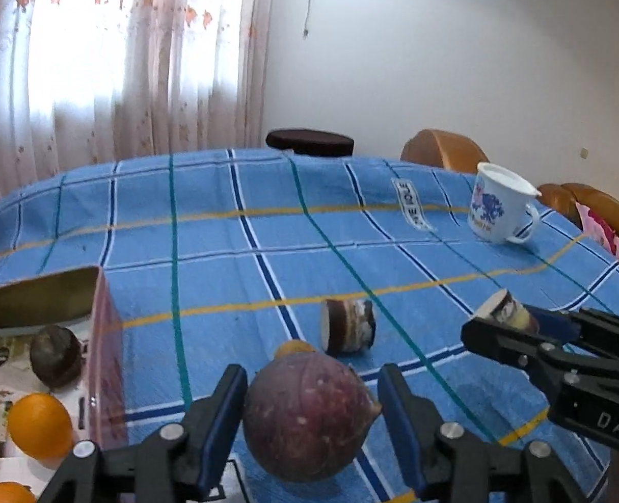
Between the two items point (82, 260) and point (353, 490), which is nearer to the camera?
point (353, 490)

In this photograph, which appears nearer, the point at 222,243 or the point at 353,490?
the point at 353,490

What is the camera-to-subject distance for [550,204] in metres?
1.90

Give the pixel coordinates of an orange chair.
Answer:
(442, 149)

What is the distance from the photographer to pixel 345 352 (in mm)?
195

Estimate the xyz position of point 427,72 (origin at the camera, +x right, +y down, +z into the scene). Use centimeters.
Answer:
(89.0, -141.1, 199.8)

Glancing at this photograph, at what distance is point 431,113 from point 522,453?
254.9 cm

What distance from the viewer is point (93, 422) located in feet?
0.29

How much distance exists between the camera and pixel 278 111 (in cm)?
238.0

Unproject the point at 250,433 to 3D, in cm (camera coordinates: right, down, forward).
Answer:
(-2.1, 6.4, 9.5)

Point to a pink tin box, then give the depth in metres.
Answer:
(106,330), 0.146 metres

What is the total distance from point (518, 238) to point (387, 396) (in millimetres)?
404

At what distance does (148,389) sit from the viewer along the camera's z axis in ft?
0.49

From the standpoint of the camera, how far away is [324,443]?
0.09m

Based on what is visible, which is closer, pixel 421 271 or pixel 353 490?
pixel 353 490

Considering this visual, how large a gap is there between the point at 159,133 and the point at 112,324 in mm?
1397

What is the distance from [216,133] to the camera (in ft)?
6.18

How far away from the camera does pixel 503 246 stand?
0.39 m

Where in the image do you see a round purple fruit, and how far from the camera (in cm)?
(305, 417), 9.0 cm

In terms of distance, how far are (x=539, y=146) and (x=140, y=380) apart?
2.91 metres
